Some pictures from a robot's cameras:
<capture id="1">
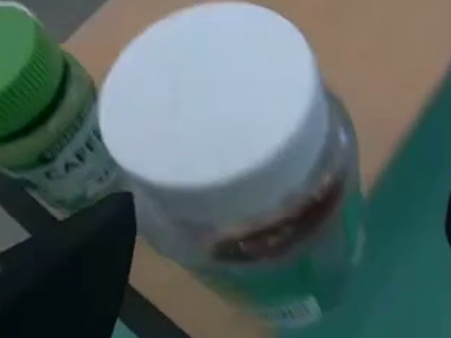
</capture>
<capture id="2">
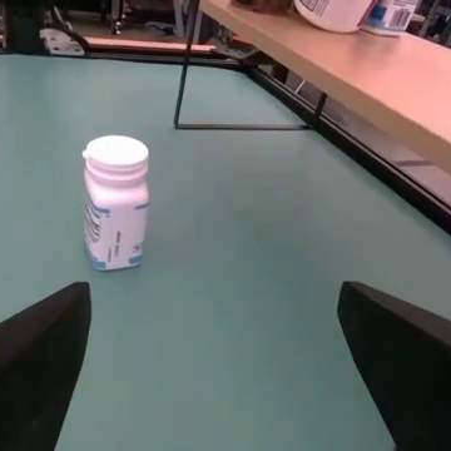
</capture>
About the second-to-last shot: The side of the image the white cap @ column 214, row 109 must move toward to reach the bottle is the left.
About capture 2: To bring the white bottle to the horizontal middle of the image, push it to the right.
